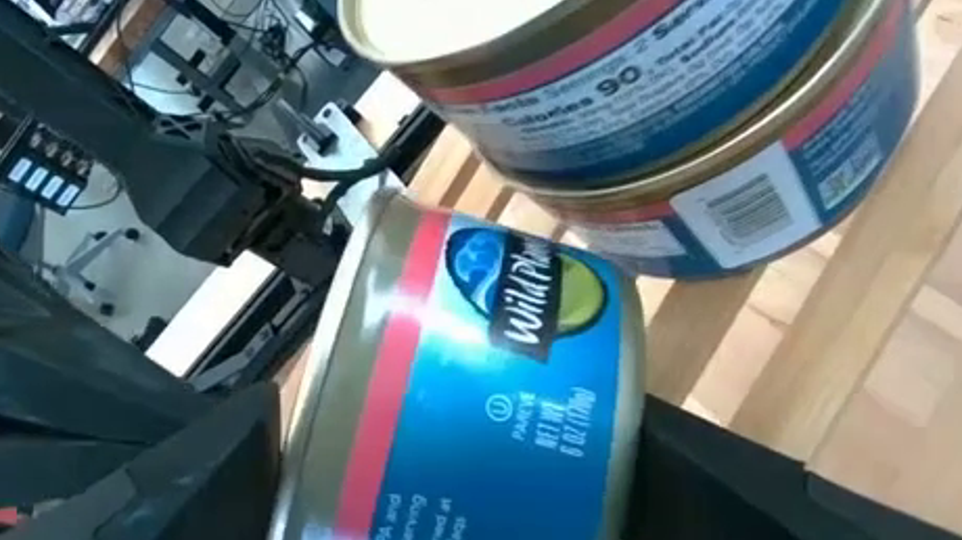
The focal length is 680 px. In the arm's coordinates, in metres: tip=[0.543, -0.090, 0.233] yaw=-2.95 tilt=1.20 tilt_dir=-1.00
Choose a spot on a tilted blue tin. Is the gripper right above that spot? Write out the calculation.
Tilted blue tin: at (471, 446)
Spot straight below the gripper: (448, 416)
Gap right in the image ≈ 0.012 m
Gap up in the image ≈ -0.012 m
Image right, in the arm's axes = (cos(yaw), sin(yaw)) = (cos(-2.95), sin(-2.95)) = (-0.982, -0.190)
Image up, in the arm's axes = (-sin(yaw), cos(yaw)) = (0.190, -0.982)
Move = gap right · image right + gap up · image up = 0.012 · (-0.982, -0.190) + (-0.012) · (0.190, -0.982) = (-0.014, 0.010) m
Goal = tip + move = (0.543, -0.090) + (-0.014, 0.010) = (0.529, -0.080) m
Length of the move = √((-0.014)² + 0.010²) = 0.017 m
Lined up (within 0.02 m)? 0.017 < 0.02, so yes
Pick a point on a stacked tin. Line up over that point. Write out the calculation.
Stacked tin: at (659, 70)
Spot straight below the gripper: (448, 416)
Gap right in the image ≈ 0.050 m
Gap up in the image ≈ 0.037 m
Image right, in the arm's axes = (cos(yaw), sin(yaw)) = (cos(-2.95), sin(-2.95)) = (-0.982, -0.190)
Image up, in the arm's axes = (-sin(yaw), cos(yaw)) = (0.190, -0.982)
Move = gap right · image right + gap up · image up = 0.050 · (-0.982, -0.190) + 0.037 · (0.190, -0.982) = (-0.042, -0.046) m
Goal = tip + move = (0.543, -0.090) + (-0.042, -0.046) = (0.501, -0.136) m
Length of the move = √((-0.042)² + (-0.046)²) = 0.062 m
Already lined up (within 0.02 m)? 0.062 ≥ 0.02, so no
